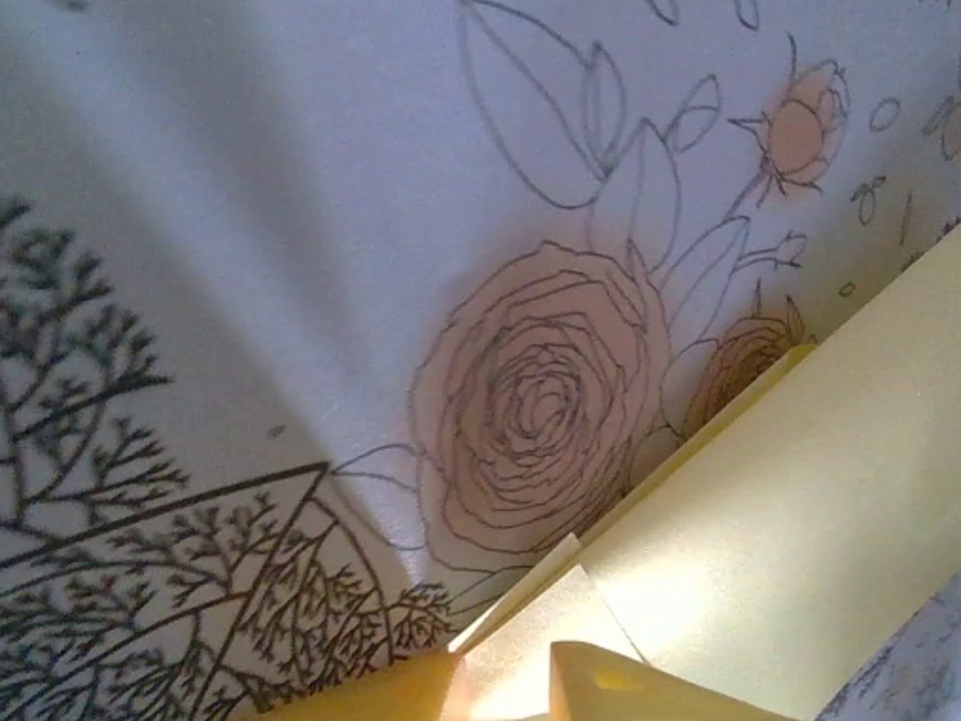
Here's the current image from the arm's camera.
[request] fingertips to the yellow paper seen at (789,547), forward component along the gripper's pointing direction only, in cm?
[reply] 3.1 centimetres
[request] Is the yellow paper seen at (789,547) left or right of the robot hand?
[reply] right
